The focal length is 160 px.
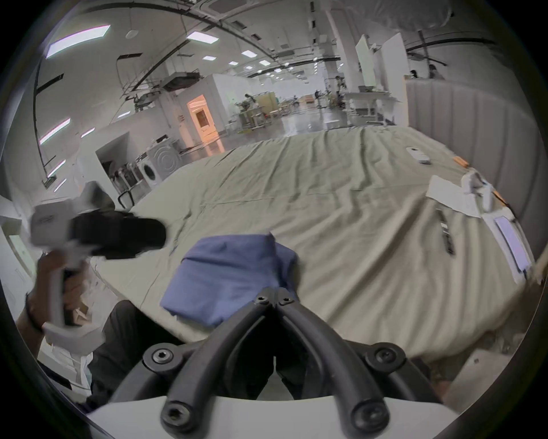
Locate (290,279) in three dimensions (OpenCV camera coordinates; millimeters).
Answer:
(26, 96, 250)

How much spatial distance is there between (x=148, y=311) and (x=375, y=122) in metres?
4.232

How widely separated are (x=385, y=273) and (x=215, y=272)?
27.2cm

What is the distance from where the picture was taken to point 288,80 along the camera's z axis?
539.1cm

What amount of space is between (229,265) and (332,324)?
0.179m

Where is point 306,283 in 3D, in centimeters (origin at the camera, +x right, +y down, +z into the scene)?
(5.1, 10.0, 23.9)

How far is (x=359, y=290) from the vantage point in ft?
0.664

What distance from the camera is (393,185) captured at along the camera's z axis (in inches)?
13.84

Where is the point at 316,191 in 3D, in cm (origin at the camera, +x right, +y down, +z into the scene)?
(11.1, -7.3, 41.5)

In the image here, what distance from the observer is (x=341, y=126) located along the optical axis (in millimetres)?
2806

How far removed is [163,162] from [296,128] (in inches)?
120.96

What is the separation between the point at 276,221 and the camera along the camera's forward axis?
36.6cm

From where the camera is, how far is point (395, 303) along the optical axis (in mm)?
167

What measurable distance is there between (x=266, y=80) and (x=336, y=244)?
813.5 centimetres

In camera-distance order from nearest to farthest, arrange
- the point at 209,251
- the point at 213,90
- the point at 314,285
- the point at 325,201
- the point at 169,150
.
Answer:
the point at 314,285 → the point at 209,251 → the point at 325,201 → the point at 169,150 → the point at 213,90

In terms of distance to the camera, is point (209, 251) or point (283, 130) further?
point (283, 130)

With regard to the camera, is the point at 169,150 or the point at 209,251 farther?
the point at 169,150

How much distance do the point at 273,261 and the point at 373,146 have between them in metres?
0.652

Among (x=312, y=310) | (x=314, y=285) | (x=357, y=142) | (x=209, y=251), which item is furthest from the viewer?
(x=357, y=142)

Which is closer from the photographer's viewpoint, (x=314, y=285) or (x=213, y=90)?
(x=314, y=285)

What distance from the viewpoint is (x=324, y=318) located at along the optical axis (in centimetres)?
19.0

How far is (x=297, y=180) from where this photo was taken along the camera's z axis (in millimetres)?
486

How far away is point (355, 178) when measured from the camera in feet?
1.364
